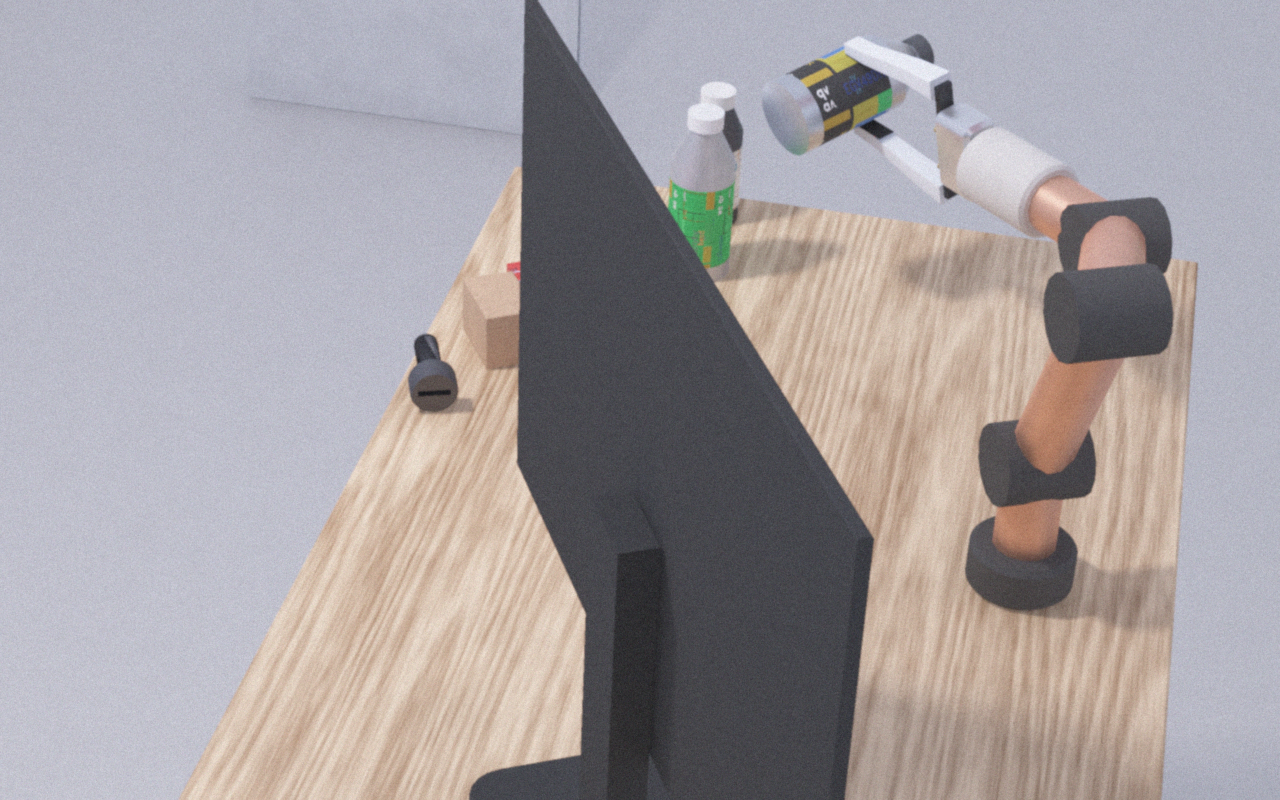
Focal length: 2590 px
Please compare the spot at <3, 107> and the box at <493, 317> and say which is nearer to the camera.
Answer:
the box at <493, 317>
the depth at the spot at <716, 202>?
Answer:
2.2 m
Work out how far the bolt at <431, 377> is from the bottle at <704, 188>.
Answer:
0.3 m
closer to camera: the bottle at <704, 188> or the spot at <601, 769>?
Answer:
the spot at <601, 769>
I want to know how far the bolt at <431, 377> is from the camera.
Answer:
2.0 m
